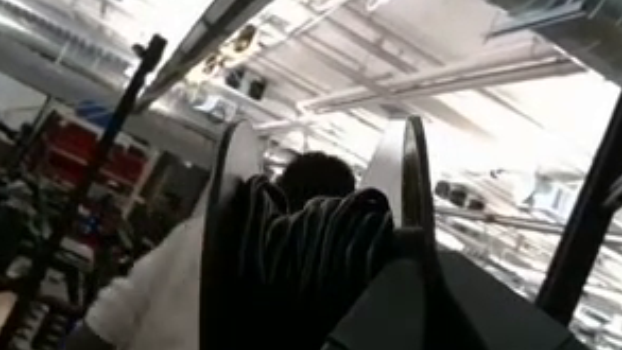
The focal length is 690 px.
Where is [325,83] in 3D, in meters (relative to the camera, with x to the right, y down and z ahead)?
(0.137, -0.780, 5.865)

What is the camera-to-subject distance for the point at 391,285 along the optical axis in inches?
3.52

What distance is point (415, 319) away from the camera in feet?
0.258

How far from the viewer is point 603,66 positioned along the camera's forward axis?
3.003 metres

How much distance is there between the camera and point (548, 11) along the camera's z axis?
283.1 centimetres

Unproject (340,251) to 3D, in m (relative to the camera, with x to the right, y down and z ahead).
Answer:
(0.005, 0.013, 0.118)

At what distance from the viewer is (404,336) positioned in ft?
0.244

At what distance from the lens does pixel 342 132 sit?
5.833m

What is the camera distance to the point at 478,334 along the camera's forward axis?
75 millimetres

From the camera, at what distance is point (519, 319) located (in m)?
0.077

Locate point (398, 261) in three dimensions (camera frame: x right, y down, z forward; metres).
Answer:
(0.013, 0.012, 0.098)

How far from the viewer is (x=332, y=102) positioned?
5.645m
